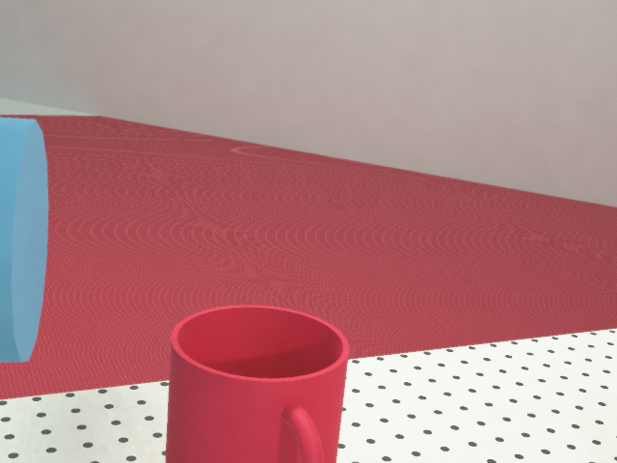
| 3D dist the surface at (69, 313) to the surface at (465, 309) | 1.07 m. |
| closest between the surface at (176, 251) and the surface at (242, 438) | The surface at (242, 438). |
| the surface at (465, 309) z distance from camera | 2.47 m. |
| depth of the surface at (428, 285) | 2.63 m. |
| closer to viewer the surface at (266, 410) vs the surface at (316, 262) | The surface at (266, 410). |
